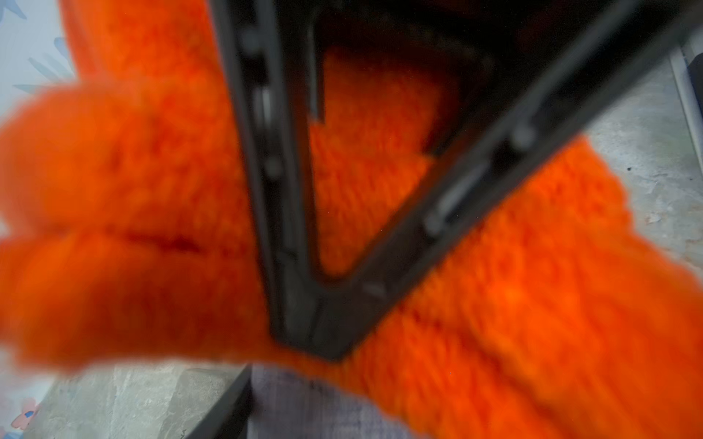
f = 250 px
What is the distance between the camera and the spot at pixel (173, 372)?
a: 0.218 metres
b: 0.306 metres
b
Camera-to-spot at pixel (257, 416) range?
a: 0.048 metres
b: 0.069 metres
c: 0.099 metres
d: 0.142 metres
b
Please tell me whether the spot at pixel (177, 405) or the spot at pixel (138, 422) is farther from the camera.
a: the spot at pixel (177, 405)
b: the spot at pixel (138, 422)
b
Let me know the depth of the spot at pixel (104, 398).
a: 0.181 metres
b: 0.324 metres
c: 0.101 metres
b
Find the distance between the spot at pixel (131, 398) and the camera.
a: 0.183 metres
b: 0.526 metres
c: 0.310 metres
c
